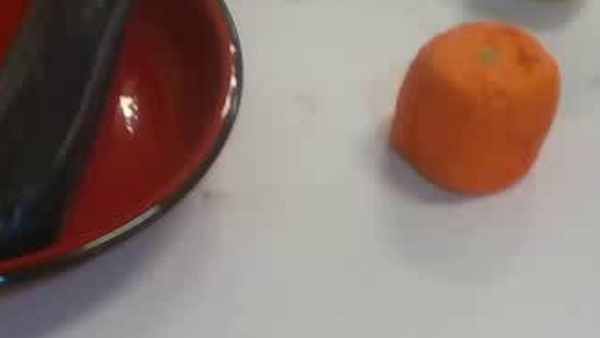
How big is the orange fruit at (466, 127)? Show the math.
Physical size: about 6.9 cm
Edges: (441, 184), (512, 27)
Apparent size = sqrt((512 - 441)^2 + (184 - 27)^2) = 172 px
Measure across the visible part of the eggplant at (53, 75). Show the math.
Physical size: about 3.9 cm
Edges: (5, 57), (108, 96)
Apparent size = sqrt((108 - 5)^2 + (96 - 57)^2) = 110 px
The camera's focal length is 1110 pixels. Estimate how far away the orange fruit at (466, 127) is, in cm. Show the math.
Depth = focal length * physical size / apparent size = 1110 * 6.9 / 172 = 44.5 cm
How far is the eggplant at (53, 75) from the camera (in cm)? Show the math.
Depth = focal length * physical size / apparent size = 1110 * 3.9 / 110 = 39.4 cm
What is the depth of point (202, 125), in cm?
42.0
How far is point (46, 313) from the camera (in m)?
0.386
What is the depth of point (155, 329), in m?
0.388
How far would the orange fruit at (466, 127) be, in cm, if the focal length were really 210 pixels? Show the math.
Depth = focal length * physical size / apparent size = 210 * 6.9 / 172 = 8.4 cm
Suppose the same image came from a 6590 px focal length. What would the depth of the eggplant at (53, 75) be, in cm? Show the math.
Depth = focal length * physical size / apparent size = 6590 * 3.9 / 110 = 233.6 cm
